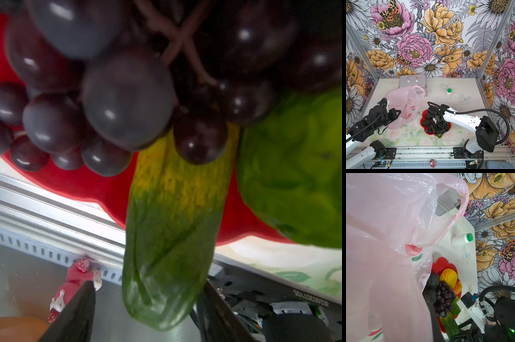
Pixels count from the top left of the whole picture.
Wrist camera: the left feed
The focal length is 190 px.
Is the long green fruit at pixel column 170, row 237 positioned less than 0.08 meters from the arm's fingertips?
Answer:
Yep
